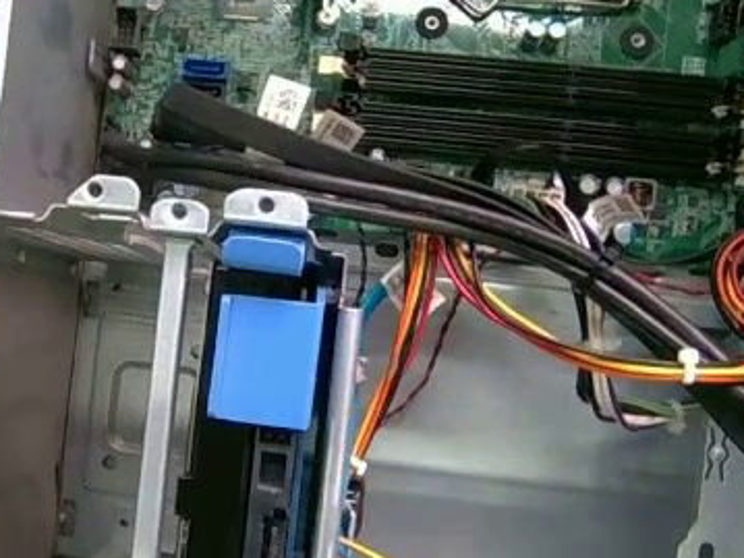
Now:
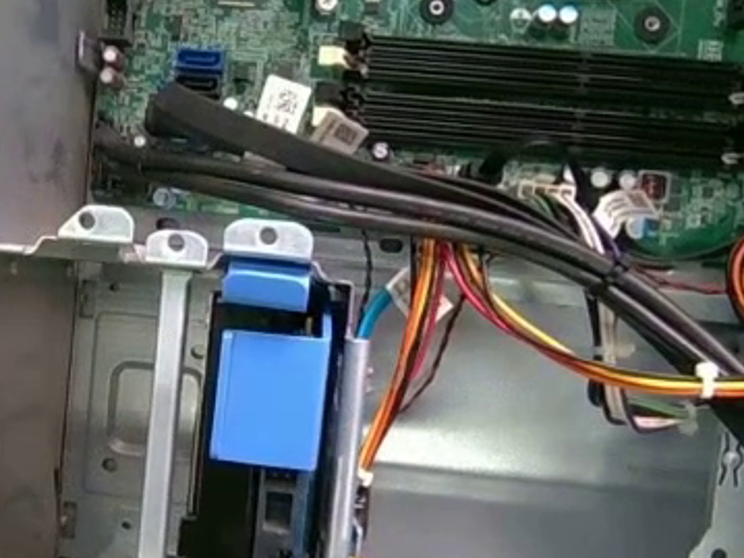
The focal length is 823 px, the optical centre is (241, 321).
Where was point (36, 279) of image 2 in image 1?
[42, 271]
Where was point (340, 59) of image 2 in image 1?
[339, 68]
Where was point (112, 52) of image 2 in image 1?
[121, 61]
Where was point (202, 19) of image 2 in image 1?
[207, 32]
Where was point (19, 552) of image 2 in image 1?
[19, 539]
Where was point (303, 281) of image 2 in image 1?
[299, 247]
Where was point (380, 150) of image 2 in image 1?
[376, 155]
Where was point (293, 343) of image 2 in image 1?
[288, 307]
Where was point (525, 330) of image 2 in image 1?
[515, 321]
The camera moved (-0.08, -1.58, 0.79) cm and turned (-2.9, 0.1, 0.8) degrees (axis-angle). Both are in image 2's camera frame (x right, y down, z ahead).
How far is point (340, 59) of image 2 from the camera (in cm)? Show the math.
In image 1: (339, 68)
Lens distortion: small
Without the rotation = (339, 68) rotated by (2.9, -0.1, -0.8) degrees = (335, 20)
Shift in y = 20 - 59 = -39 px
Pixels from centre = 20 - 321 = -301 px
Depth = (focal length × move down - pixels from centre × move ahead) / shift = (823 × (-1.58) - (-301) × 0.79) / (-39) = (-1300.34 - (-237.79)) / (-39) = -1062.55 / (-39) = 27.2 cm
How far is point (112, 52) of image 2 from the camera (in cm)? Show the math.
In image 1: (121, 61)
Lens distortion: small
Without the rotation = (121, 61) rotated by (2.9, -0.1, -0.8) degrees = (113, 16)
Shift in y = 16 - 52 = -36 px
Pixels from centre = 16 - 321 = -305 px
Depth = (focal length × move down - pixels from centre × move ahead) / shift = (823 × (-1.58) - (-305) × 0.79) / (-36) = (-1300.34 - (-240.95)) / (-36) = -1059.39 / (-36) = 29.4 cm
